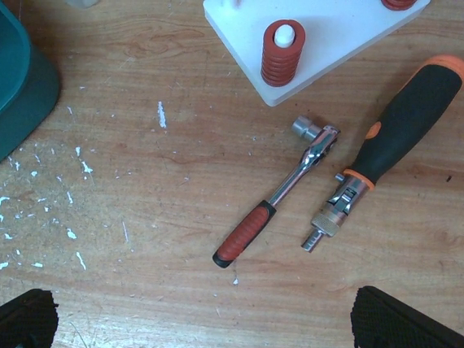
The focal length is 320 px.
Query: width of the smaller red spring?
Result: 27 mm
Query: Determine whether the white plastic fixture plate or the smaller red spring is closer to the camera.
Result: the smaller red spring
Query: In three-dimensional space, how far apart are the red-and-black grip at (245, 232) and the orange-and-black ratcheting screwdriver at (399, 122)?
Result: 146 mm
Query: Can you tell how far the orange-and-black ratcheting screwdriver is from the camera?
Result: 241 mm
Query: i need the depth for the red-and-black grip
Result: 261 mm
